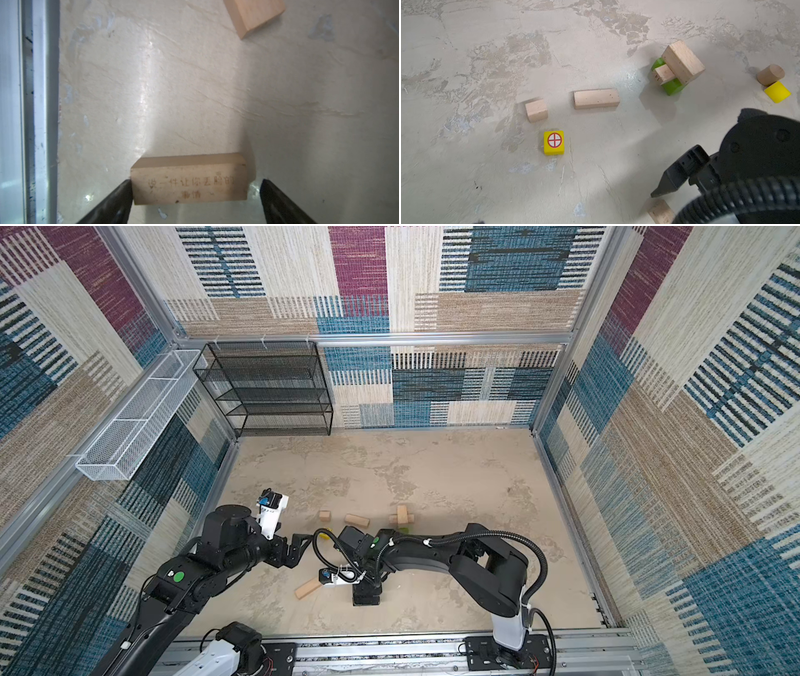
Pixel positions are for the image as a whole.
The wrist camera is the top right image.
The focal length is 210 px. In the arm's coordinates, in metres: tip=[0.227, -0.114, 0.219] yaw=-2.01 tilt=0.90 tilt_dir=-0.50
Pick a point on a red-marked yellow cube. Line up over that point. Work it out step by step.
Red-marked yellow cube: at (554, 142)
Where the gripper would land: (569, 203)
Error right in the picture ≈ -0.025 m
Error up in the picture ≈ 0.076 m
Picture right, in the arm's axes = (cos(yaw), sin(yaw)) = (cos(-2.01), sin(-2.01)) = (-0.425, -0.905)
Picture up, in the arm's axes = (-sin(yaw), cos(yaw)) = (0.905, -0.425)
Move = error right × picture right + error up × picture up = -0.025 × (-0.425, -0.905) + 0.076 × (0.905, -0.425) = (0.079, -0.010) m
New position = tip + move = (0.227, -0.114) + (0.079, -0.010) = (0.306, -0.124) m
Distance to move = √(0.079² + (-0.010)²) = 0.080 m
Already lined up (within 0.02 m)? 0.080 ≥ 0.02, so no
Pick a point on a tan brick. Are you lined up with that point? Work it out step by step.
Tan brick: at (596, 98)
Where the gripper would land: (569, 203)
Error right in the picture ≈ 0.041 m
Error up in the picture ≈ 0.146 m
Picture right, in the arm's axes = (cos(yaw), sin(yaw)) = (cos(-2.01), sin(-2.01)) = (-0.425, -0.905)
Picture up, in the arm's axes = (-sin(yaw), cos(yaw)) = (0.905, -0.425)
Move = error right × picture right + error up × picture up = 0.041 × (-0.425, -0.905) + 0.146 × (0.905, -0.425) = (0.115, -0.099) m
New position = tip + move = (0.227, -0.114) + (0.115, -0.099) = (0.342, -0.213) m
Distance to move = √(0.115² + (-0.099)²) = 0.152 m
Lined up (within 0.02 m)? 0.152 ≥ 0.02, so no
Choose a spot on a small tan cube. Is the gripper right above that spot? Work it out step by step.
Small tan cube: at (537, 111)
Where the gripper would land: (569, 203)
Error right in the picture ≈ -0.051 m
Error up in the picture ≈ 0.116 m
Picture right, in the arm's axes = (cos(yaw), sin(yaw)) = (cos(-2.01), sin(-2.01)) = (-0.425, -0.905)
Picture up, in the arm's axes = (-sin(yaw), cos(yaw)) = (0.905, -0.425)
Move = error right × picture right + error up × picture up = -0.051 × (-0.425, -0.905) + 0.116 × (0.905, -0.425) = (0.127, -0.003) m
New position = tip + move = (0.227, -0.114) + (0.127, -0.003) = (0.354, -0.117) m
Distance to move = √(0.127² + (-0.003)²) = 0.127 m
Lined up (within 0.02 m)? 0.127 ≥ 0.02, so no
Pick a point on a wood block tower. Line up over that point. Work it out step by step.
Wood block tower: at (677, 72)
Where the gripper would land: (569, 203)
Error right in the picture ≈ 0.169 m
Error up in the picture ≈ 0.179 m
Picture right, in the arm's axes = (cos(yaw), sin(yaw)) = (cos(-2.01), sin(-2.01)) = (-0.425, -0.905)
Picture up, in the arm's axes = (-sin(yaw), cos(yaw)) = (0.905, -0.425)
Move = error right × picture right + error up × picture up = 0.169 × (-0.425, -0.905) + 0.179 × (0.905, -0.425) = (0.090, -0.229) m
New position = tip + move = (0.227, -0.114) + (0.090, -0.229) = (0.317, -0.343) m
Distance to move = √(0.090² + (-0.229)²) = 0.246 m
Already lined up (within 0.02 m)? 0.246 ≥ 0.02, so no
